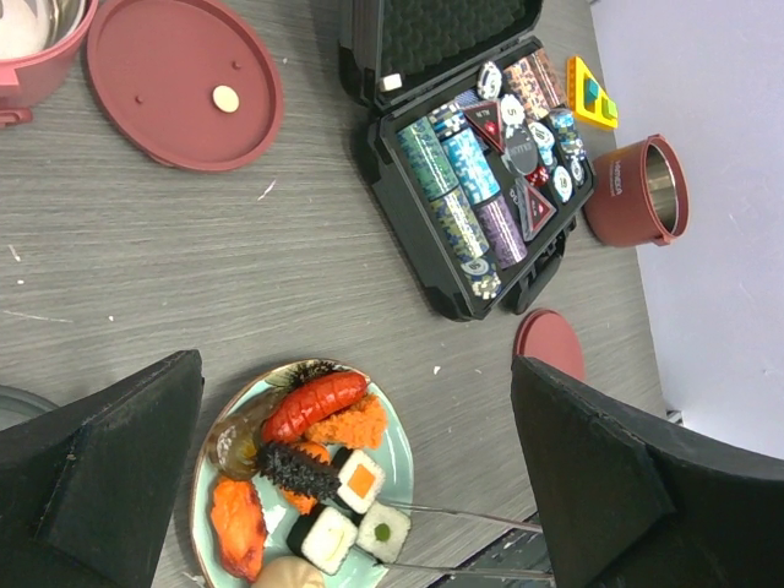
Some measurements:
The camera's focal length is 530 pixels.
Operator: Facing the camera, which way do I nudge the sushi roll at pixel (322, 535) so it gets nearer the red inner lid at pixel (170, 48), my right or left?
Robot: Right
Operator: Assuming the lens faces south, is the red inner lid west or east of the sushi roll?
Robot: East
